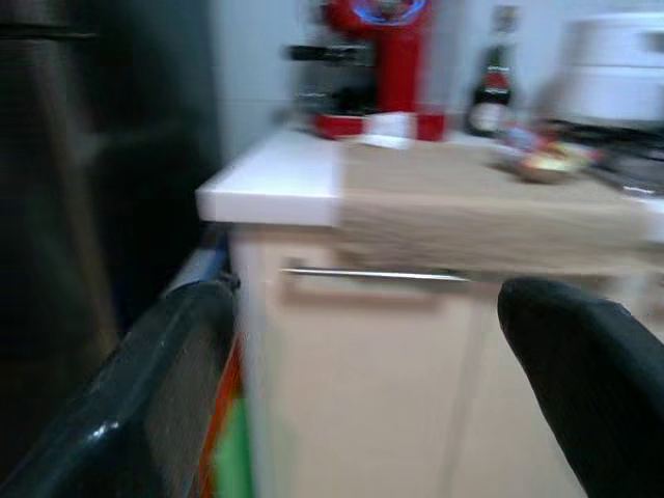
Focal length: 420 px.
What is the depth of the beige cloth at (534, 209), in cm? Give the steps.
Physical size: about 32.7 cm
Edge pixels: (342, 203), (644, 213)
Size in the image = sqrt((644 - 342)^2 + (213 - 203)^2) = 302 px
Depth = focal length * physical size / size in the image = 420 * 32.7 / 302 = 45.5 cm
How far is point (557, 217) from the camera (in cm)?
44.3
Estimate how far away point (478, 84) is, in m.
0.837
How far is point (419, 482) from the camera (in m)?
0.673
